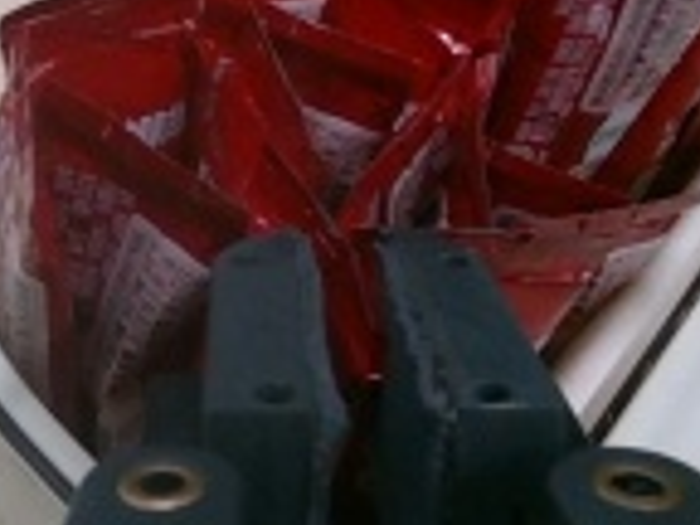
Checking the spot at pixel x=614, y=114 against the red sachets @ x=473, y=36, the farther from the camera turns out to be the spot at pixel x=614, y=114.
